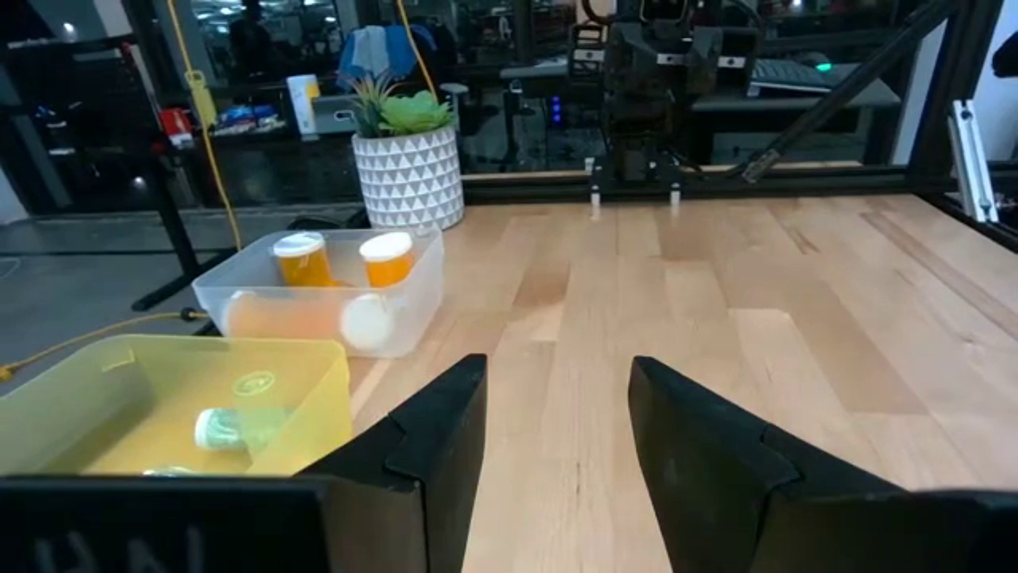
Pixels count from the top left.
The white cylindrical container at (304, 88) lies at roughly 1.99 m from the camera.
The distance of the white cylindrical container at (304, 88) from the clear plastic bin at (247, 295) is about 1.88 m.
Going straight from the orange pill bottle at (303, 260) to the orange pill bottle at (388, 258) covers 0.09 m.
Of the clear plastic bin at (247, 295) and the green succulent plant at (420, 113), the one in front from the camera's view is the clear plastic bin.
